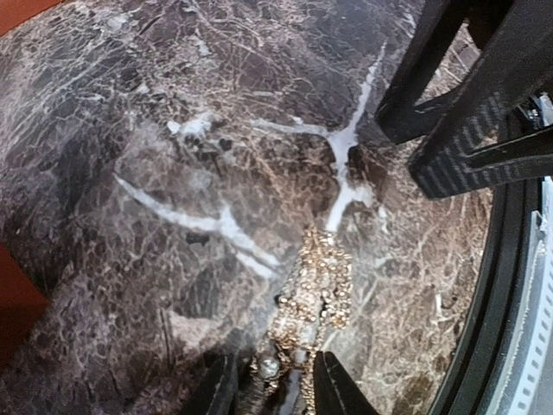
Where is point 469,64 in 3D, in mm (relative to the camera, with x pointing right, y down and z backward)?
(180, -130, -203)

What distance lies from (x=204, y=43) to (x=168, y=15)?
0.031 metres

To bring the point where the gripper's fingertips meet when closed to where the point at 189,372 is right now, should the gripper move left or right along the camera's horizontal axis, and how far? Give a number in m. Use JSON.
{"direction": "left", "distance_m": 0.031}

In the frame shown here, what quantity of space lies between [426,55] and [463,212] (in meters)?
0.103

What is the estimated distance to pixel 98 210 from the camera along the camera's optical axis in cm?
9.8

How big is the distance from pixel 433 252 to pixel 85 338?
15.9 centimetres

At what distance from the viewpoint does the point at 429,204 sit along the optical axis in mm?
141

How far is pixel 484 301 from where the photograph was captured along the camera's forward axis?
13.7 centimetres

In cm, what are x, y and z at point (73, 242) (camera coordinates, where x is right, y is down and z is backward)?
(-7.2, 1.2, -9.2)

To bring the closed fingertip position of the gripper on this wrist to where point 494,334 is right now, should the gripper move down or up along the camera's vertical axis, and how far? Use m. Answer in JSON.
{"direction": "down", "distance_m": 0.023}

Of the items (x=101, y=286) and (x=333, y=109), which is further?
(x=333, y=109)

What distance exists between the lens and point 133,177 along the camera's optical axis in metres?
0.105

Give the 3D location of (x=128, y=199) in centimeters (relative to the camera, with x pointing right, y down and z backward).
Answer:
(-5.2, -0.4, -10.2)

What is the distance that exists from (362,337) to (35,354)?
130 millimetres

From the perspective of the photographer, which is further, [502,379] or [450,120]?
[502,379]

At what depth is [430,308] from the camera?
0.412 feet

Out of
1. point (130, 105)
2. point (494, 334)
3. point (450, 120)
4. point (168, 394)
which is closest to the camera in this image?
point (450, 120)

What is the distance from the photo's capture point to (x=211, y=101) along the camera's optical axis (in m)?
0.122

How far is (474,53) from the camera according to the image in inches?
8.48

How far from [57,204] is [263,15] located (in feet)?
0.471

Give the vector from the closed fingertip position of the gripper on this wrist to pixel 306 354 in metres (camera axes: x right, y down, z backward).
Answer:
(0.012, 0.002, -0.013)

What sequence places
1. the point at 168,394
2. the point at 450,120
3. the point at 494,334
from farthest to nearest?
the point at 494,334 → the point at 168,394 → the point at 450,120

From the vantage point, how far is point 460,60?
19.9cm

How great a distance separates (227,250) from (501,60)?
0.105 meters

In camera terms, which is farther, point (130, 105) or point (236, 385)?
point (130, 105)

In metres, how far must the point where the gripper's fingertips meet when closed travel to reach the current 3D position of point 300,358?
0.015

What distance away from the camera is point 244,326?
102 millimetres
